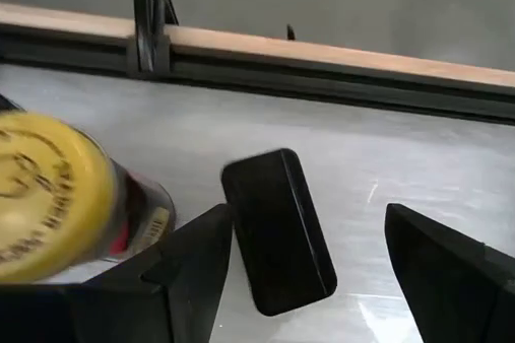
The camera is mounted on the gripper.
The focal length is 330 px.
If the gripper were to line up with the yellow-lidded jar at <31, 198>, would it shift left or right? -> Easy: left.
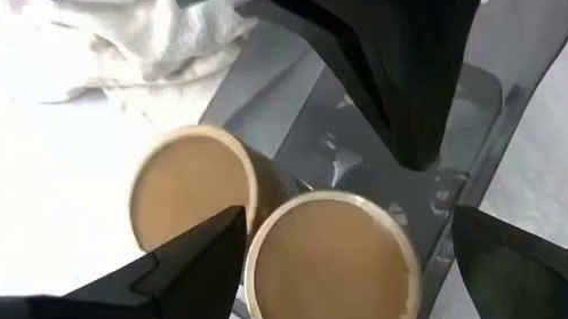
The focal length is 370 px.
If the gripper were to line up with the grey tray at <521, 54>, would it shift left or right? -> Easy: right.
